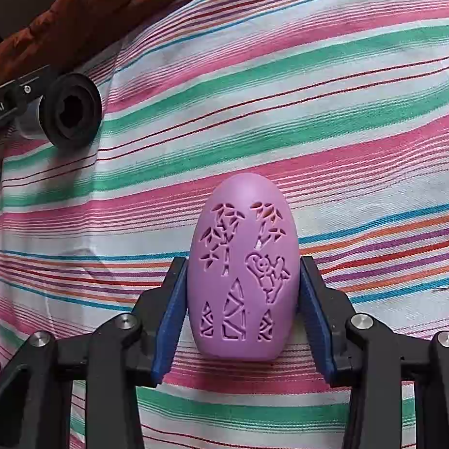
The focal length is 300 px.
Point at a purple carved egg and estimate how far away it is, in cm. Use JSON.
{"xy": [245, 261], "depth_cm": 10.1}
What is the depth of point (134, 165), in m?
0.18
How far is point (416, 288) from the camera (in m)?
0.10
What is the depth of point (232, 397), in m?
0.11
